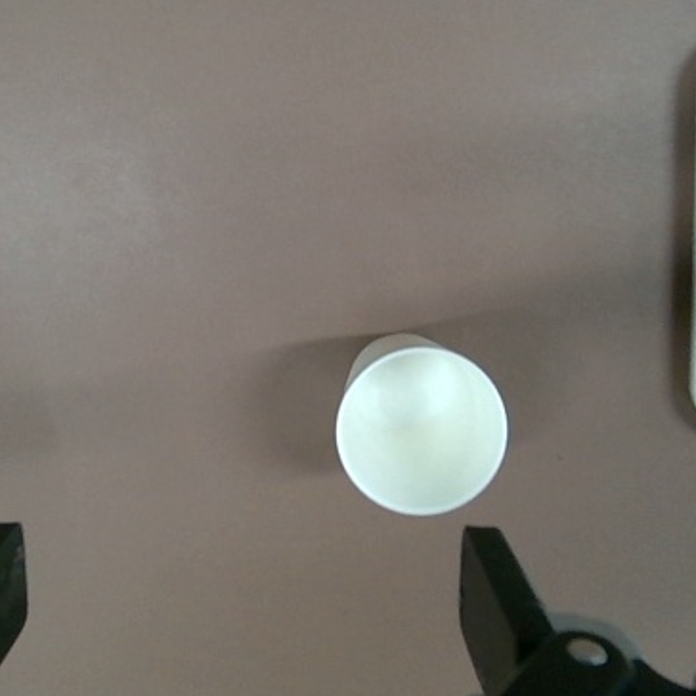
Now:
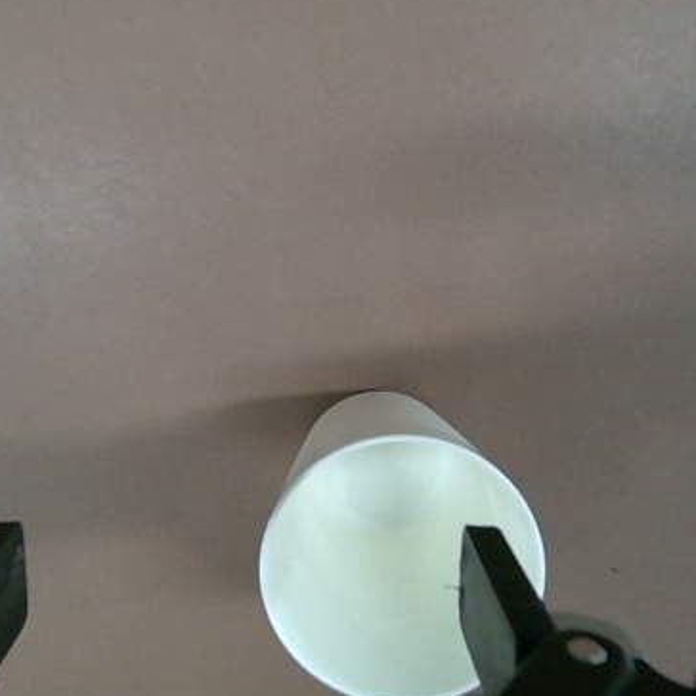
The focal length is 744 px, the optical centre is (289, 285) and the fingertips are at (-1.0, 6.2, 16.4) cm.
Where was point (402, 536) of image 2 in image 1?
[417, 431]
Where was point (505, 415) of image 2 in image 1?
[486, 349]
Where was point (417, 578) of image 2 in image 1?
[427, 456]
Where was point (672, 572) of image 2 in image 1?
[596, 459]
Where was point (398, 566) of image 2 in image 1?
[416, 449]
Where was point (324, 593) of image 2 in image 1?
[372, 460]
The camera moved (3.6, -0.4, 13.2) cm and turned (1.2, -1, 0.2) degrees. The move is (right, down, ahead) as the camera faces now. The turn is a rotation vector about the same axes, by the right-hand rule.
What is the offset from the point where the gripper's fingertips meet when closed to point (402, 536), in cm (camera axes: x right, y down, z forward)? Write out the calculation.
In image 1: (417, 431)
Lens distortion: small
With the camera's turn undone = (417, 431) rotated by (-1.2, 1, -0.2) degrees = (432, 447)
Shift in y = 447 - 536 = -89 px
Pixels from centre = 447 - 285 = 162 px
Depth = (focal length · move down - pixels from centre · move ahead) / shift = (744 · (-0.4) - 162 · 13.2) / (-89) = (-297.6 - 2138.4) / (-89) = -2436 / (-89) = 27.4 cm
Right of the camera = (x - centre x) · depth / focal length = (402 - 289) · 27.4 / 744 = 4.2 cm
Down from the camera = (y - centre y) · depth / focal length = (536 - 285) · 27.4 / 744 = 9.2 cm
Offset = (right, down, depth) - fingertips = (4.2, 9.2, 27.4) - (-1.0, 6.2, 16.4) = (5.2, 3.0, 11.0) cm
Between the fingers? no
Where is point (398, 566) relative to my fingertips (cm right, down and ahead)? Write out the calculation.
In image 1: (416, 449)
Lens distortion: small
With the camera's turn undone = (416, 449) rotated by (-1.2, 1, -0.2) degrees = (431, 465)
Shift in y = 465 - 566 = -101 px
Pixels from centre = 465 - 285 = 180 px
Depth = (focal length · move down - pixels from centre · move ahead) / shift = (744 · (-0.4) - 180 · 13.2) / (-101) = (-297.6 - 2376) / (-101) = -2673.6 / (-101) = 26.5 cm
Right of the camera = (x - centre x) · depth / focal length = (398 - 289) · 26.5 / 744 = 3.9 cm
Down from the camera = (y - centre y) · depth / focal length = (566 - 285) · 26.5 / 744 = 10.0 cm
Offset = (right, down, depth) - fingertips = (3.9, 10.0, 26.5) - (-1.0, 6.2, 16.4) = (4.9, 3.8, 10.1) cm
Between the fingers? no
